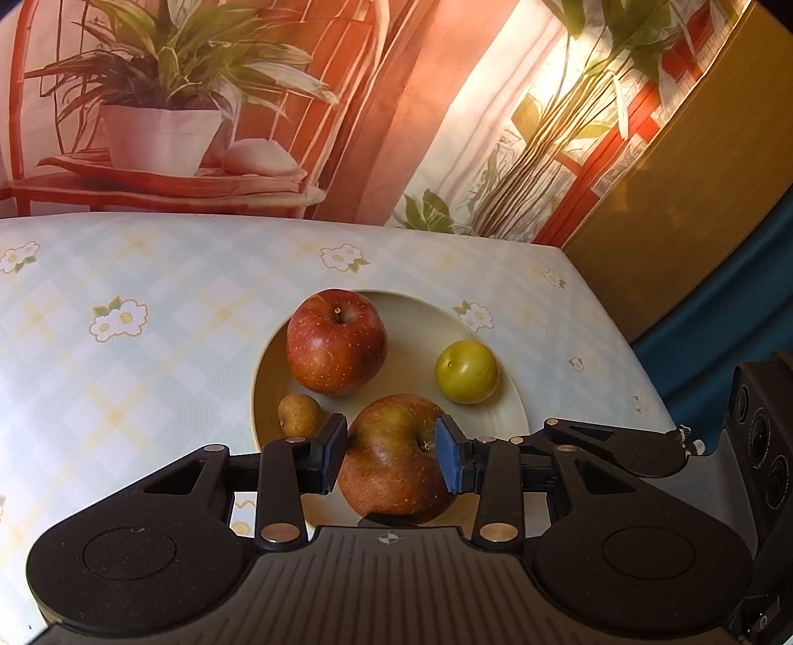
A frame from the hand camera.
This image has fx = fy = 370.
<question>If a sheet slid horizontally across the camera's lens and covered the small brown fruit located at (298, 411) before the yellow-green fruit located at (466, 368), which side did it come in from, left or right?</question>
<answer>left</answer>
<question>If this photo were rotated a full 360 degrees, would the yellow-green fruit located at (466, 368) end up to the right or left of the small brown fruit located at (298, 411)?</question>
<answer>right</answer>
